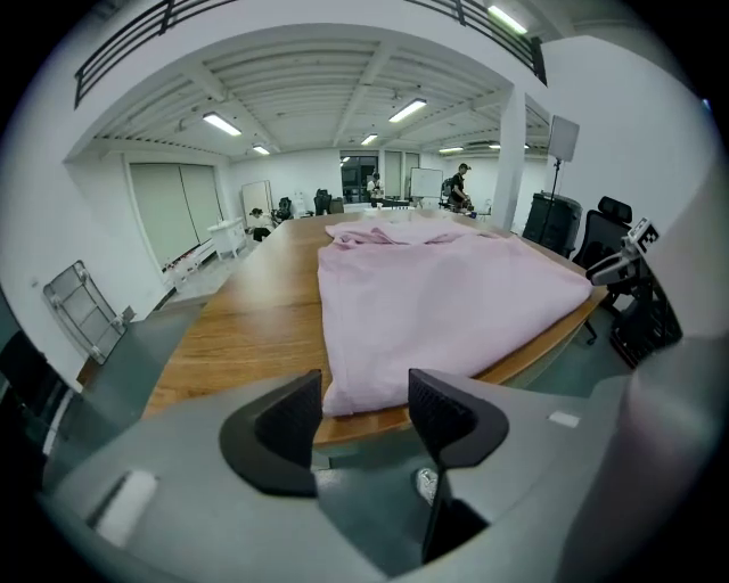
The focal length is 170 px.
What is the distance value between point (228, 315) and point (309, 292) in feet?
0.462

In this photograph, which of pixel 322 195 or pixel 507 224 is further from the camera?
pixel 322 195

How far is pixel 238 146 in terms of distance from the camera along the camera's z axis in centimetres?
347.6

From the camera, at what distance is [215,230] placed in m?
3.033

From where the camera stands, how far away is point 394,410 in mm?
129

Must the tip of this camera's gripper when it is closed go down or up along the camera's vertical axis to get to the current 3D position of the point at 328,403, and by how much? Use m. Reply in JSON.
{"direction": "down", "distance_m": 0.047}

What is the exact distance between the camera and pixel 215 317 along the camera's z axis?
0.768 ft

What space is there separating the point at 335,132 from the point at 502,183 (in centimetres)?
464.5

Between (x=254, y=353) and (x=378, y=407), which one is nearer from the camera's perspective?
(x=378, y=407)

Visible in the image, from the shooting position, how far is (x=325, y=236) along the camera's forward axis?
0.567 metres

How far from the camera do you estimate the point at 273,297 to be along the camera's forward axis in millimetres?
275

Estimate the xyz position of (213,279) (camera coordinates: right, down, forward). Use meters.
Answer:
(-2.704, -0.153, 2.576)

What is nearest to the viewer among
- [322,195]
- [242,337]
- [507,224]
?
[242,337]

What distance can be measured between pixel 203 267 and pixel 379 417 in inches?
187.40

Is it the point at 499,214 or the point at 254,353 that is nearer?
the point at 254,353

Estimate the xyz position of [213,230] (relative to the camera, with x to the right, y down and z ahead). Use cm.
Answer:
(-327.5, -127.4, 301.1)

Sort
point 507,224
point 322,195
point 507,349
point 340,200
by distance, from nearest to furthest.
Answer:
point 507,349 < point 507,224 < point 322,195 < point 340,200

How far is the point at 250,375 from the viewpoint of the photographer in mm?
154

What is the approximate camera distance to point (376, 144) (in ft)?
16.376

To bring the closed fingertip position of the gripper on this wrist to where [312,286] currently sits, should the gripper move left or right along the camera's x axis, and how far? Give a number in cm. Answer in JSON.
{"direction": "left", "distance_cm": 9.5}

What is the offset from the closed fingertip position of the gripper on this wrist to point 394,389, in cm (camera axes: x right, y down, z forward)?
(2.1, 3.7, 2.7)

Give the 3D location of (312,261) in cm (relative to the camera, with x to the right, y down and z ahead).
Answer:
(-11.4, -6.3, 39.3)

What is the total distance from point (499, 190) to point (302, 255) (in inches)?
100.36

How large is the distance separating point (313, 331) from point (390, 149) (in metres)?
7.158

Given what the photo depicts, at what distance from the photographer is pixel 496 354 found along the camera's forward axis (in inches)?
6.10

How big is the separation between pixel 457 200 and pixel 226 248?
5.384 m

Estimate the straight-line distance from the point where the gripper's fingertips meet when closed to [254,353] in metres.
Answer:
0.154
